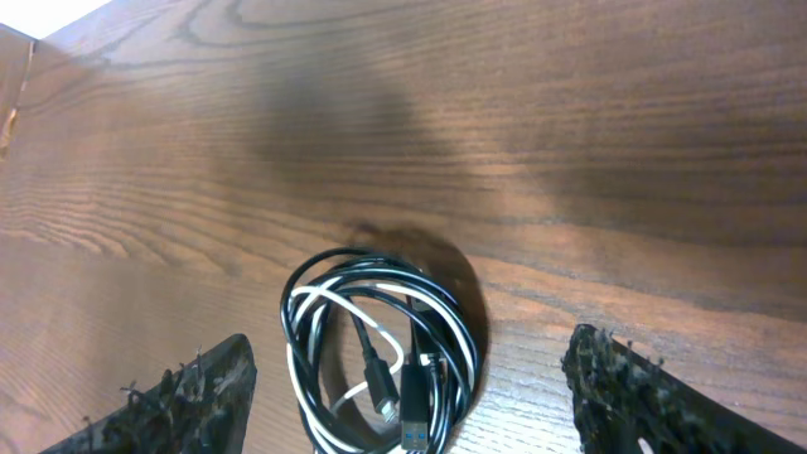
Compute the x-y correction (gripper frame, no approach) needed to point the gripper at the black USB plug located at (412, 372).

0.006 m right; 0.080 m down

